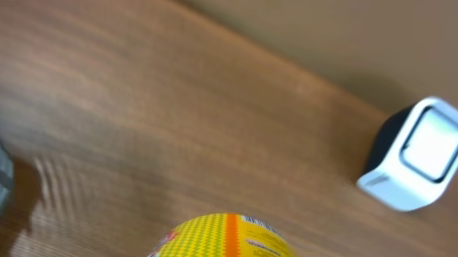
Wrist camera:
[request] Drag the white barcode scanner @ <425, 136> horizontally toward the nearest side edge of the frame. Which of its sides is at the back, right or left?
[reply] Left
[request] To make the centring error on the white barcode scanner @ <425, 136> worse, should the camera be rotated left or right?
[reply] Left
